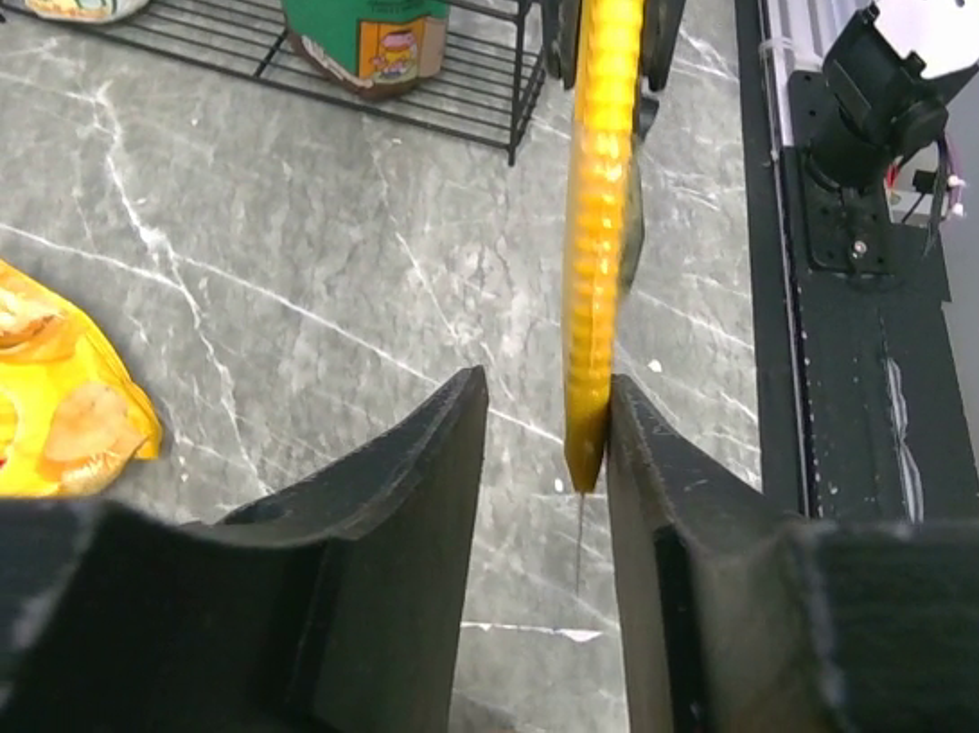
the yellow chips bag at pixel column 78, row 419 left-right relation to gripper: left
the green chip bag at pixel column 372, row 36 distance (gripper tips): 0.416m
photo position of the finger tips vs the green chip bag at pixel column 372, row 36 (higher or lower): lower
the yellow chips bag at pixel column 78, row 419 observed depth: 0.399m
